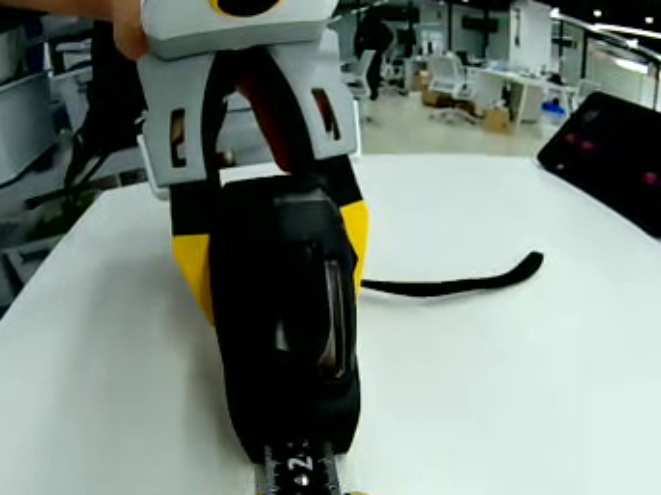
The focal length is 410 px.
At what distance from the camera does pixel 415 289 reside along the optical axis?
221mm

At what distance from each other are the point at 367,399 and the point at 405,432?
0.076ft

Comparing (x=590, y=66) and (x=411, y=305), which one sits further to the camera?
(x=590, y=66)

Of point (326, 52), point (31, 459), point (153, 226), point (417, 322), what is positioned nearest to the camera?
point (31, 459)

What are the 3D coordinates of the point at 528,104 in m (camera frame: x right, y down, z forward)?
(2.153, -1.597, 3.883)

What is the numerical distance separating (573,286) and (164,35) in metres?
0.266

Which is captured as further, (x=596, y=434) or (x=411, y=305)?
(x=411, y=305)

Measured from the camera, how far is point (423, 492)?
122 millimetres

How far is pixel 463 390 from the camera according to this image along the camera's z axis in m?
0.165

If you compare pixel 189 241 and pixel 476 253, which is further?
pixel 476 253

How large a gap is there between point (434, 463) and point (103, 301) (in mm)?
215

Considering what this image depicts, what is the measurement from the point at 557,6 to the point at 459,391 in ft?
20.759

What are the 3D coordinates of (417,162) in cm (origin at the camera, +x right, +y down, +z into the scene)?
(10.2, -10.1, 46.6)

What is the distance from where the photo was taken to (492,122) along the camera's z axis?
386.2 centimetres

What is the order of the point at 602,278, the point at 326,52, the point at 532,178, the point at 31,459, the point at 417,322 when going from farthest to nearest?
the point at 532,178 → the point at 602,278 → the point at 417,322 → the point at 326,52 → the point at 31,459

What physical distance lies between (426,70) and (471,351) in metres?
5.273

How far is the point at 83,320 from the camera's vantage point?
0.213 m

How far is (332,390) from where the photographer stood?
0.122m

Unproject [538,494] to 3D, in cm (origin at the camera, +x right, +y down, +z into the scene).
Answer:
(7.9, 8.8, 11.6)

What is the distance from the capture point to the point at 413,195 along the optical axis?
37.1cm

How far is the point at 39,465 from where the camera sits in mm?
121

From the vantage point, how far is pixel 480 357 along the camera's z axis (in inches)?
7.25

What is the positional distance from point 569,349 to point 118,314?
0.257m
